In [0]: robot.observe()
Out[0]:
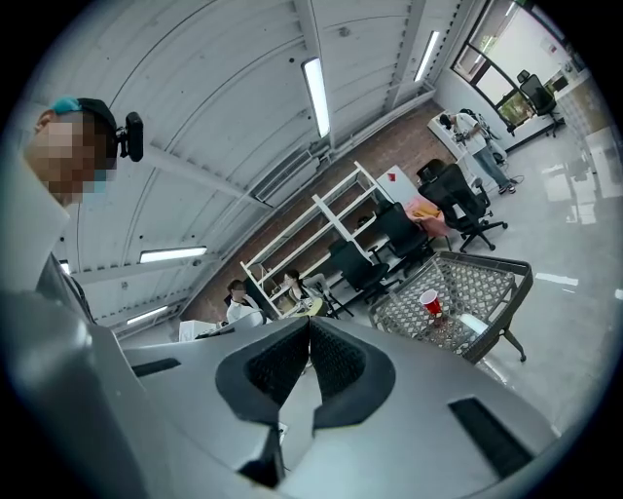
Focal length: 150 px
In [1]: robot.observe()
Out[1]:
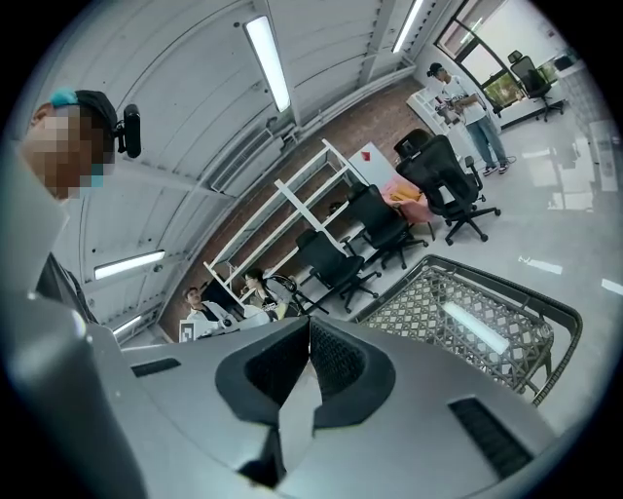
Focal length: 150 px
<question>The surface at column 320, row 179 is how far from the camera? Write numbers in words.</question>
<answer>two hundred sixty-two centimetres</answer>
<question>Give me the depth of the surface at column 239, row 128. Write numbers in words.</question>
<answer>one hundred sixty-four centimetres</answer>
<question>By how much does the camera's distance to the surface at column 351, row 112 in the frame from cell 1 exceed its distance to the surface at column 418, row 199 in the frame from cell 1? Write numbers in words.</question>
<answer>seventy-five centimetres</answer>
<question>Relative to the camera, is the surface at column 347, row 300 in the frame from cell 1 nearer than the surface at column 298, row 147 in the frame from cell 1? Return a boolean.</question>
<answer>true</answer>
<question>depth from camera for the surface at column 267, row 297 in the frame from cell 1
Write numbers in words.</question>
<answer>one hundred sixty-nine centimetres</answer>
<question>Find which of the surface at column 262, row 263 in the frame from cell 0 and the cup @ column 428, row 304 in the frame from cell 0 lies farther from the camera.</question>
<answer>the surface at column 262, row 263 in the frame from cell 0</answer>
